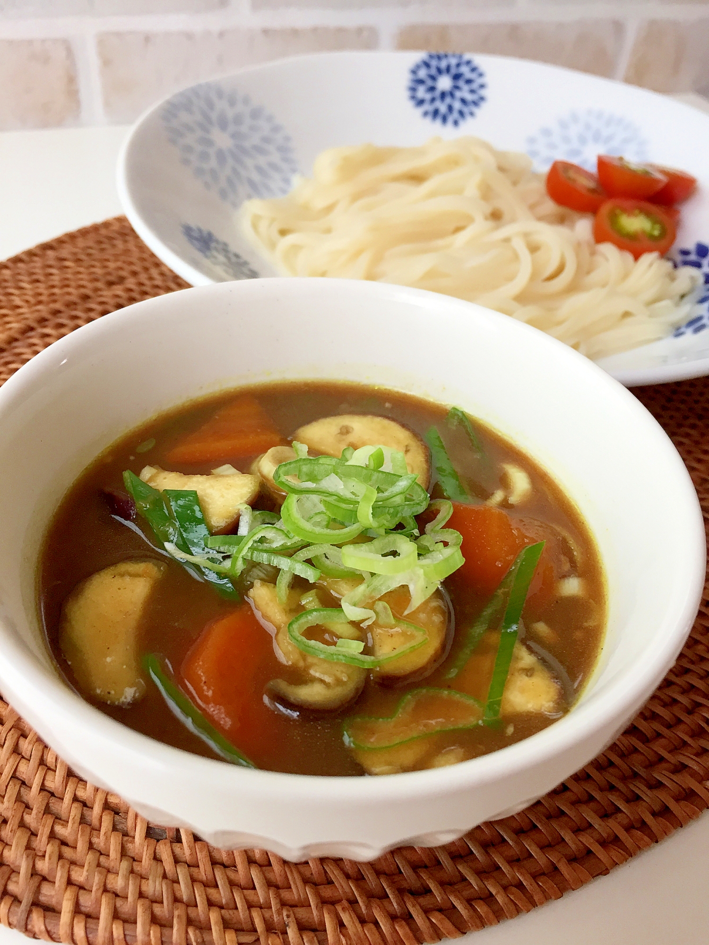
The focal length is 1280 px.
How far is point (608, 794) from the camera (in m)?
0.259
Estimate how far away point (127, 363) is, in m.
0.290
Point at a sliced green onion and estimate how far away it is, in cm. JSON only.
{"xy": [511, 624], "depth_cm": 26.8}
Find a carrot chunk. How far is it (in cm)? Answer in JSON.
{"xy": [235, 679], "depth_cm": 25.6}
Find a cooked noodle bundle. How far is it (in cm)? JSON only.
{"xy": [471, 240], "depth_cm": 43.6}
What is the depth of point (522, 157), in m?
0.484
